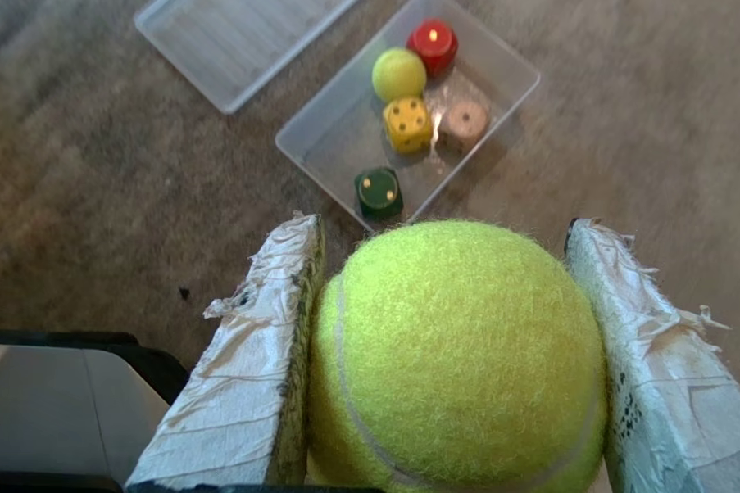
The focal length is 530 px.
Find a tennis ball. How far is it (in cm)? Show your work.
Position in the image: (397, 74)
Edges: (372, 79), (424, 68)
Size in the image = sqrt((424 - 372)^2 + (79 - 68)^2) = 53 px
Actual size ≈ 6.4 cm
Distance = focal length * actual size / size in the image = 530 * 6.4 / 53 = 64.0 cm
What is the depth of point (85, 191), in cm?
66.2
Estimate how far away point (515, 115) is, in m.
0.68
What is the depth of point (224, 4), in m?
0.69
